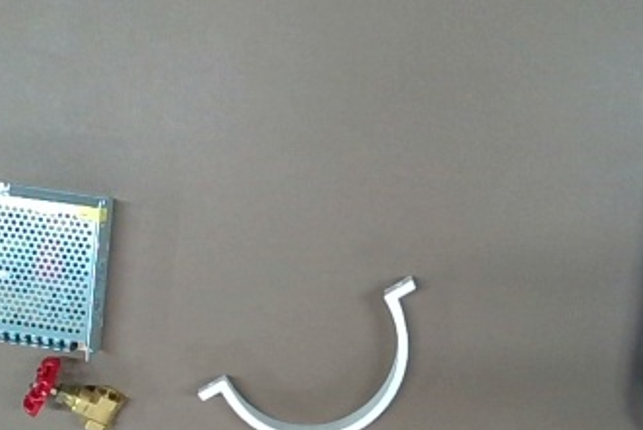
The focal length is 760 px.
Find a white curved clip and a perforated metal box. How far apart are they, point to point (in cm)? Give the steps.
White curved clip: pixel (346, 427), depth: about 62.2 cm
Perforated metal box: pixel (39, 242), depth: about 59.0 cm
Difference across the image: about 28.5 cm
Depth difference = 62.2 - 59.0 = 3.2 cm
Total distance = sqrt(difference across the image^2 + depth difference^2) = sqrt(28.5^2 + 3.2^2) = 28.7 cm
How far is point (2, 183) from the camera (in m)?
0.615
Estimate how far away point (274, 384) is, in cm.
64.1
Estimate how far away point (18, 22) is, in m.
0.589
